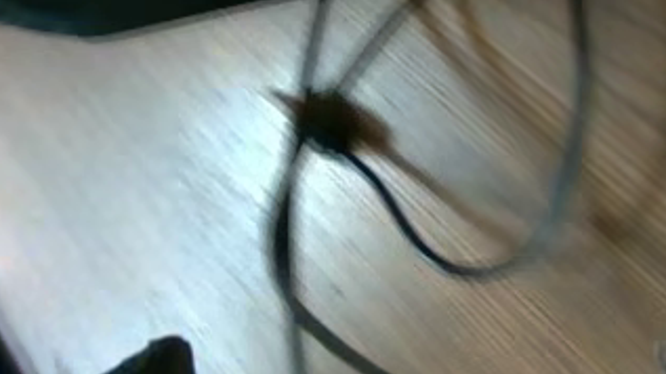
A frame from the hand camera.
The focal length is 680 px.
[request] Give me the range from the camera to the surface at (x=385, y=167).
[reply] 7.9 inches
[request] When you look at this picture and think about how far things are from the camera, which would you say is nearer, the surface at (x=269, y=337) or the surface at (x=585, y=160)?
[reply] the surface at (x=585, y=160)
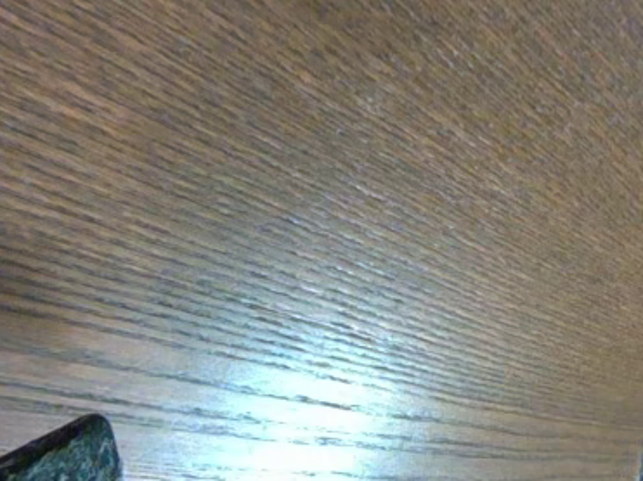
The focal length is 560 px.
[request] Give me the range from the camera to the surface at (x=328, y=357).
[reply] 5.3 inches
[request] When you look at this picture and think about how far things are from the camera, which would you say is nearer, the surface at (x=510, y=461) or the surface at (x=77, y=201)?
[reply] the surface at (x=77, y=201)
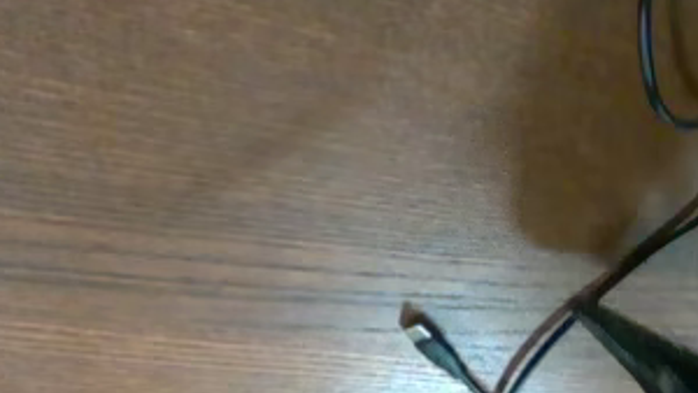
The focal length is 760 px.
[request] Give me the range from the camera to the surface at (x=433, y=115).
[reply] 9.4 inches
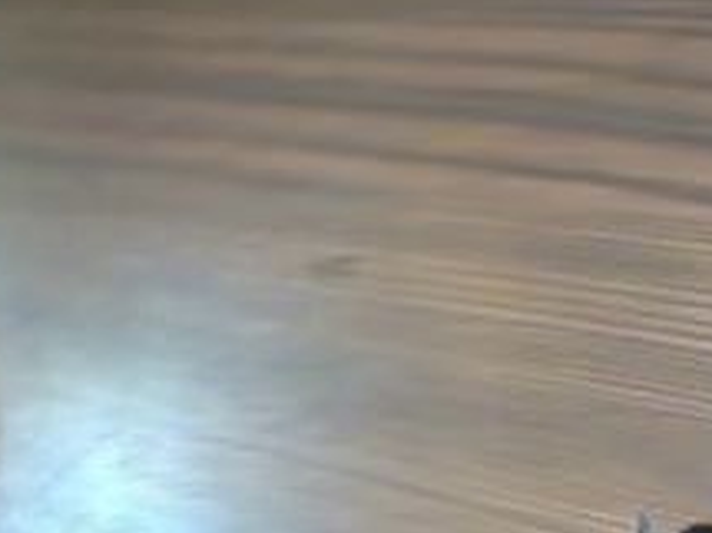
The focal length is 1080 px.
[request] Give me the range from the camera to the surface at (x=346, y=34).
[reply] 8.6 inches
